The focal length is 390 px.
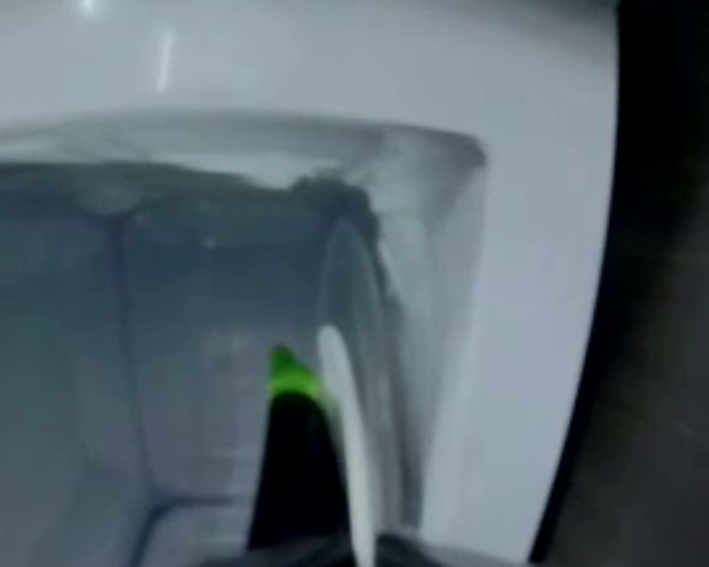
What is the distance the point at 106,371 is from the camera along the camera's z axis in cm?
27.6

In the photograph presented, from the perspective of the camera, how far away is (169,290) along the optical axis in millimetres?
301

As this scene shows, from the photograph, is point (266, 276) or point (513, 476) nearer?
point (513, 476)

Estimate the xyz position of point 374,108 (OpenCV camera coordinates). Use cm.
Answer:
(0.3, -3.0, 6.6)

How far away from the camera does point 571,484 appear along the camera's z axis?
4.24 inches

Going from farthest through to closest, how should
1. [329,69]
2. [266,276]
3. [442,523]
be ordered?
[266,276]
[442,523]
[329,69]

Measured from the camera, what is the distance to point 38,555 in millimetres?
168

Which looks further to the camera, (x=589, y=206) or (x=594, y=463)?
(x=594, y=463)

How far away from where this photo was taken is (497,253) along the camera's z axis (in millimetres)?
78

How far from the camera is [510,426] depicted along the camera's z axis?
0.09 m

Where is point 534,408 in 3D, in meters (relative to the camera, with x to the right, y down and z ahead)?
(0.044, 0.029, 0.087)

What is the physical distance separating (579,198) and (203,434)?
0.35m

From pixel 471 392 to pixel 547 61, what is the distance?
7.0 centimetres

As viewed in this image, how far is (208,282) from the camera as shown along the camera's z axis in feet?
1.00

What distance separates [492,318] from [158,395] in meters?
0.32

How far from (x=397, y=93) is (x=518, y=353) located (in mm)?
59

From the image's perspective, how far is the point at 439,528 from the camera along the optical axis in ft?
0.29

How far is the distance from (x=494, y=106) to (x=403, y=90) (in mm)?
18

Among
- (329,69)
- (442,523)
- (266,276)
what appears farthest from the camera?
(266,276)

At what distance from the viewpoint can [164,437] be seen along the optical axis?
32.4cm

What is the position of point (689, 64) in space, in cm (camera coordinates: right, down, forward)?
(8.2, -5.9, 7.6)

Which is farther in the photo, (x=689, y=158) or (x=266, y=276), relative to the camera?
(x=266, y=276)
